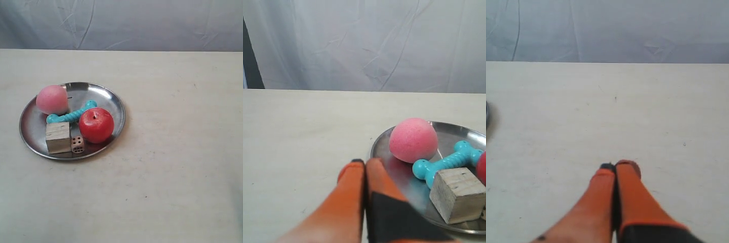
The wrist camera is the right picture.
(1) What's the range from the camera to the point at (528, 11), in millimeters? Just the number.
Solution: 735
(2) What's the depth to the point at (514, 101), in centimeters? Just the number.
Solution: 55.2
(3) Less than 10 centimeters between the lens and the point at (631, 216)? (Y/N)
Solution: Y
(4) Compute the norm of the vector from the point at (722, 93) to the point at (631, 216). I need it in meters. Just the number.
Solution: 0.514
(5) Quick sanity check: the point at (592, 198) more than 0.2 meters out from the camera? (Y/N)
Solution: N
